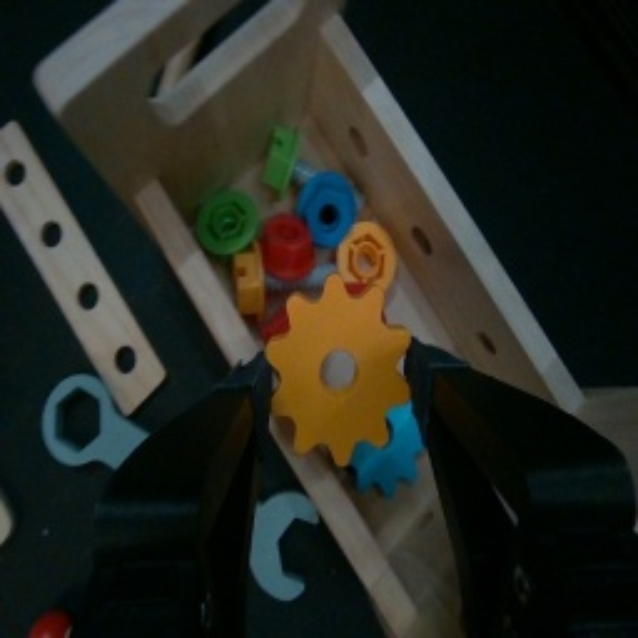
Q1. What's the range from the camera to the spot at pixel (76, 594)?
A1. ~8.6 inches

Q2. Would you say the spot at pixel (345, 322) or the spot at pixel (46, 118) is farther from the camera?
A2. the spot at pixel (46, 118)

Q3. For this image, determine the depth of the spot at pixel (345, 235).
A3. ~9.3 inches

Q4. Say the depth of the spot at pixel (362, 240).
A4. ~9.4 inches

